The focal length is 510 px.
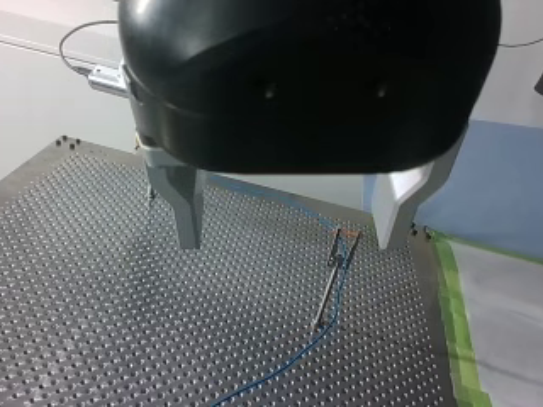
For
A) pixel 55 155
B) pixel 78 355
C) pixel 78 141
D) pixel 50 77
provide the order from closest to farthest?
pixel 78 355, pixel 55 155, pixel 78 141, pixel 50 77

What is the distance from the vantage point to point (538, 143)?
1.444 m

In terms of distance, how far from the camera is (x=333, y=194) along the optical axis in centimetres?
144.2

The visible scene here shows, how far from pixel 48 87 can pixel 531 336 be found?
1.421 metres

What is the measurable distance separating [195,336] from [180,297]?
0.080 metres

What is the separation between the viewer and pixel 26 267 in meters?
0.734

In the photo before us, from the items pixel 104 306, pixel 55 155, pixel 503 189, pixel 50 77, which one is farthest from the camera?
pixel 50 77

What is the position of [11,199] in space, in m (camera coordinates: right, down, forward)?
(-0.446, -0.007, 0.870)

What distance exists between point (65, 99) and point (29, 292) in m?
1.022

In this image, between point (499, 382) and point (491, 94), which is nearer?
point (499, 382)

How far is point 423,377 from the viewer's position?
2.381ft

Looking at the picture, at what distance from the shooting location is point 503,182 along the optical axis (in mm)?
1337

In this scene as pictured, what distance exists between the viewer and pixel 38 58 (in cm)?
151.1

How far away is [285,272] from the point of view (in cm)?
86.8

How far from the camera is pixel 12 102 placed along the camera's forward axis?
1586 millimetres

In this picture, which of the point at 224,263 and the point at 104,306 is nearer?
the point at 104,306

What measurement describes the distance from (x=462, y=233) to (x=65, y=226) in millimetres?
867

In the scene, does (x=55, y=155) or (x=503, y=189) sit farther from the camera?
(x=503, y=189)

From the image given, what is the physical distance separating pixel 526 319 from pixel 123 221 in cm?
72.8

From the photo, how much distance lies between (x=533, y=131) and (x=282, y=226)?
0.891 metres

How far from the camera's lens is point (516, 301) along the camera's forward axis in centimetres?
96.4

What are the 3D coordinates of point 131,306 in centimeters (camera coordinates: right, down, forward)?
(-19.7, 14.4, 71.4)

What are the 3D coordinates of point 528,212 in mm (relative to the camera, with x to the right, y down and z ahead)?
(615, 23, 1268)
